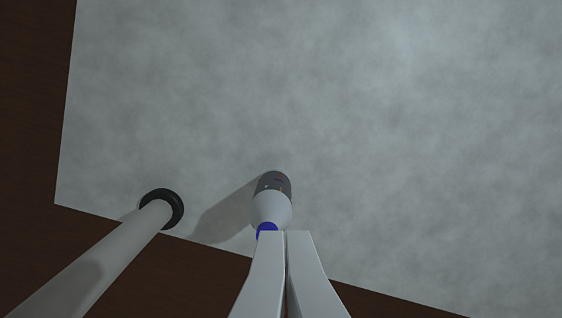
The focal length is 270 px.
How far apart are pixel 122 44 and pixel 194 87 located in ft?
0.508

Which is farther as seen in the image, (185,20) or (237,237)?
(237,237)

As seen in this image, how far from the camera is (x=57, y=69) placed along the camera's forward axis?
1.328 meters

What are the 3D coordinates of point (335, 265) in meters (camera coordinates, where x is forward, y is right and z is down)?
(0.614, 0.122, 0.241)

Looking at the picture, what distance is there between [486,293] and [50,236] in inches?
78.20

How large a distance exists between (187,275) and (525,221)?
153.9cm

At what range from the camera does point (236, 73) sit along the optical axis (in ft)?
1.730

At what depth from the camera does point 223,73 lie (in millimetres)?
528

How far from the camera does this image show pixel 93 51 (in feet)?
1.720

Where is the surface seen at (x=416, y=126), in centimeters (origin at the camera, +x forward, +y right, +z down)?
(54.2, 27.0, -6.5)

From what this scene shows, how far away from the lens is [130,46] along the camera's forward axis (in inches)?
20.50

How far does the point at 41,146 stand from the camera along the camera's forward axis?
1.415 meters

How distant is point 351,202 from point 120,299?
5.482 ft

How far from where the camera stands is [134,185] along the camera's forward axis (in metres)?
0.582

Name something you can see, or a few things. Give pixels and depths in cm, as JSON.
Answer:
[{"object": "bottle", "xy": [271, 203], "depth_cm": 40.4}]

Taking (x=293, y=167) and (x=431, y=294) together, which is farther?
(x=431, y=294)

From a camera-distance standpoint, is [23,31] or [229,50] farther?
[23,31]

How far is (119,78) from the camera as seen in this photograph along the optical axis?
534mm
